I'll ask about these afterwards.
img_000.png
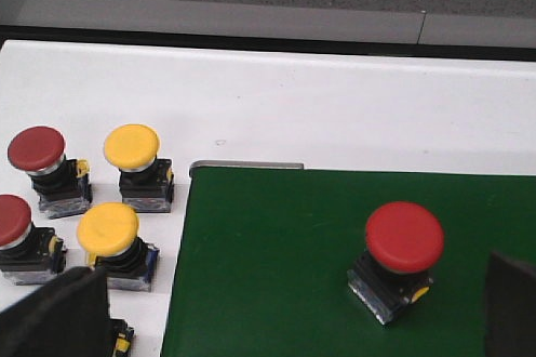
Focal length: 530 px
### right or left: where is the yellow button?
left

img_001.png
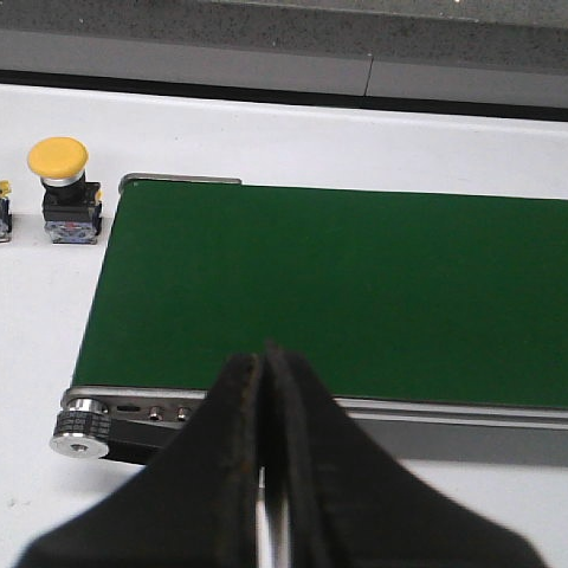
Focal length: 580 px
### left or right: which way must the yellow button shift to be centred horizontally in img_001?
right

